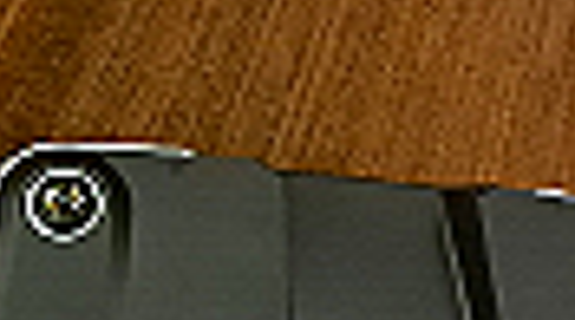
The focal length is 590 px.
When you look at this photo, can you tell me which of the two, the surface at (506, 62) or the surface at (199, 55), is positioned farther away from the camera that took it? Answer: The surface at (506, 62)
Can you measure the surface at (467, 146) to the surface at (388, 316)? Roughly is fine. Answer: 50 centimeters
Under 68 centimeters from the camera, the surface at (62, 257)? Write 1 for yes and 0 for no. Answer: 1
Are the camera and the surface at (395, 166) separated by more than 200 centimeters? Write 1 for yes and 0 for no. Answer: 0
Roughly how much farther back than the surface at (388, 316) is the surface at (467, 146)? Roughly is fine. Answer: 44 centimeters
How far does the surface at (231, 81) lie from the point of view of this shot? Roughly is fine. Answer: 83 centimeters
